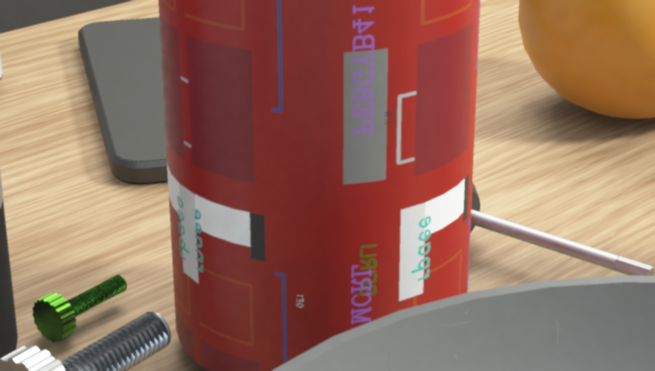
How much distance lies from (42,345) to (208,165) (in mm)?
80

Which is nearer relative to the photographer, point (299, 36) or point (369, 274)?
point (299, 36)

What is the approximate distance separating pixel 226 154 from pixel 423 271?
53 mm

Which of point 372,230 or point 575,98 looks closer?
point 372,230

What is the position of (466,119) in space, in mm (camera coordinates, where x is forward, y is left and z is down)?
(318, -32, -15)

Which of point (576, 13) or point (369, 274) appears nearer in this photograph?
point (369, 274)

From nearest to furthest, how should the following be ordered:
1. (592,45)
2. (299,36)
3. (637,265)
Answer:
(299,36)
(637,265)
(592,45)

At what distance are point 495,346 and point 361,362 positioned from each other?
31 millimetres

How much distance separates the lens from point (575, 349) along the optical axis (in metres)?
0.289

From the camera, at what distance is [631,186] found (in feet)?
1.465

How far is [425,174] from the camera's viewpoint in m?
0.309

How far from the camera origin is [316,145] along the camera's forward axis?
0.977 feet

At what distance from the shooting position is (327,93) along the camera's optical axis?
0.293m

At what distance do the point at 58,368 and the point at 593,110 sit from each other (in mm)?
252

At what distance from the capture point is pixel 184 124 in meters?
0.313

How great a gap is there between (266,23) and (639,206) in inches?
7.29

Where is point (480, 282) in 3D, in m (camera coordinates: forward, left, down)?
(0.387, -0.042, 0.027)

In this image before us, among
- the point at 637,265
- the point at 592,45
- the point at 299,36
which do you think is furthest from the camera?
the point at 592,45

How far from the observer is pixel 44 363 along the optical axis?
305 millimetres

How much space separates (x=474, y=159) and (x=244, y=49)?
0.616ft

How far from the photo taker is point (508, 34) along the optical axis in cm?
59.0

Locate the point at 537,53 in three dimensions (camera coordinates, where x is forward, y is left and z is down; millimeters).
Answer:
(487, -73, -46)

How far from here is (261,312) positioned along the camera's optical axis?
0.317 m
